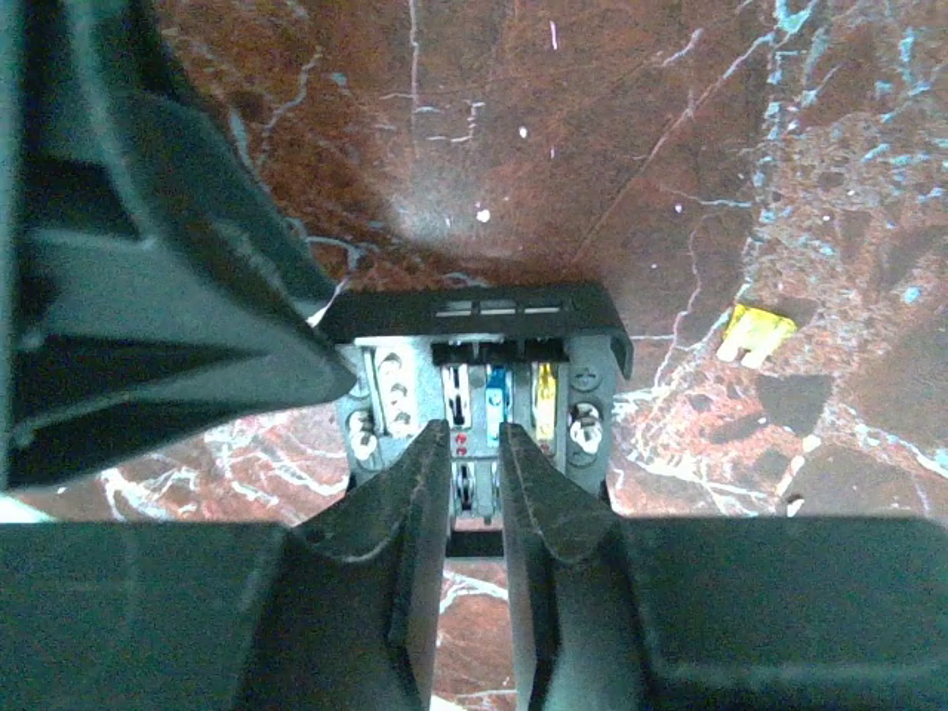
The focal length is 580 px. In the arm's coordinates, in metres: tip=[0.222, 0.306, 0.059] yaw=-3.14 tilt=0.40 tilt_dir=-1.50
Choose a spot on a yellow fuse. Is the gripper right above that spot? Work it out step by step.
Yellow fuse: at (756, 332)
Spot straight below the gripper: (459, 394)
Gap right in the picture ≈ 0.089 m
Gap up in the picture ≈ 0.011 m
Picture right, in the arm's axes = (cos(yaw), sin(yaw)) = (cos(-3.14), sin(-3.14)) = (-1.000, -0.002)
Picture up, in the arm's axes = (-sin(yaw), cos(yaw)) = (0.002, -1.000)
Move = gap right × picture right + gap up × picture up = 0.089 × (-1.000, -0.002) + 0.011 × (0.002, -1.000) = (-0.089, -0.011) m
Target = tip + move = (0.222, 0.306) + (-0.089, -0.011) = (0.133, 0.295) m
Distance to move = √((-0.089)² + (-0.011)²) = 0.090 m
Lined up (within 0.02 m)? 0.090 ≥ 0.02, so no
